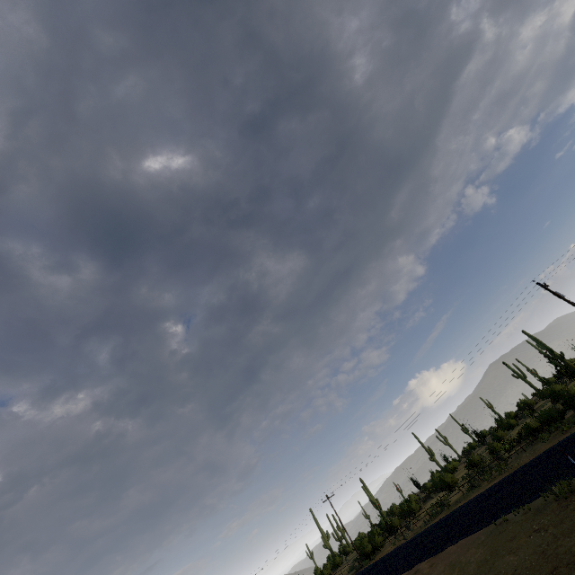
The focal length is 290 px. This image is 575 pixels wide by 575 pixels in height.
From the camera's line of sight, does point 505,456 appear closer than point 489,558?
No

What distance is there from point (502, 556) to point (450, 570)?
4079mm

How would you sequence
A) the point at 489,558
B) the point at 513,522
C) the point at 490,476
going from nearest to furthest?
the point at 489,558 < the point at 513,522 < the point at 490,476

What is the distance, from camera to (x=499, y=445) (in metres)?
31.8

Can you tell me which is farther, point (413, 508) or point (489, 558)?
point (413, 508)

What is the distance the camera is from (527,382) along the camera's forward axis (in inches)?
2051

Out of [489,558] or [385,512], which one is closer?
[489,558]

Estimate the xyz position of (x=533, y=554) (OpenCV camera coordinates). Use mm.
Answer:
(8694, 9457, 10172)

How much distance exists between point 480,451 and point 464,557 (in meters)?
48.1

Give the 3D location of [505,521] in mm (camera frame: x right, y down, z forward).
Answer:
(10817, 11619, 14273)

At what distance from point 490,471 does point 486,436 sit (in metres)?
47.6

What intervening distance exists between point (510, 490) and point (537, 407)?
3761 cm

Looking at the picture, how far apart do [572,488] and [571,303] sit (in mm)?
16762

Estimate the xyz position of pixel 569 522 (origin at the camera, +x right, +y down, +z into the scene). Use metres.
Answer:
(10.07, 8.40, 10.28)

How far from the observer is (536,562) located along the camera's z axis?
9.63 meters

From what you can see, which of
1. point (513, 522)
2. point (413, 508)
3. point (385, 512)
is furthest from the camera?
point (385, 512)

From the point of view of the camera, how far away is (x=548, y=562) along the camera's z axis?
9211 millimetres

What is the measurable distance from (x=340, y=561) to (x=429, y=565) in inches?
1983

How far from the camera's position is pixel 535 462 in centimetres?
1945

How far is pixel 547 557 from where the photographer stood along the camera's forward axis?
9469 mm

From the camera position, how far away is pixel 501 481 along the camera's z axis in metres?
21.6

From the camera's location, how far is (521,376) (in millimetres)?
52781

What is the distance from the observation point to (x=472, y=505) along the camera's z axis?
21609 millimetres
